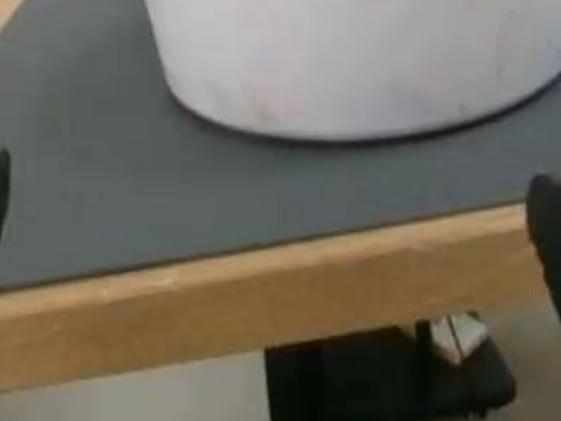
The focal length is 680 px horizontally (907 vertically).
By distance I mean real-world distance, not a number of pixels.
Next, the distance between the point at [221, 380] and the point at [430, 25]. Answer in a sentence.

The 3D distance between the point at [221, 380] and the point at [430, 25] comes to 88.3 centimeters.

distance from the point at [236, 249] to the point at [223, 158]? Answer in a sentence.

Between the point at [236, 249] and the point at [223, 158], the distance is 5.5 centimeters.

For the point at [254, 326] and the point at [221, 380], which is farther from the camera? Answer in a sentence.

When the point at [254, 326] and the point at [221, 380] are compared by camera distance, the farther is the point at [221, 380].

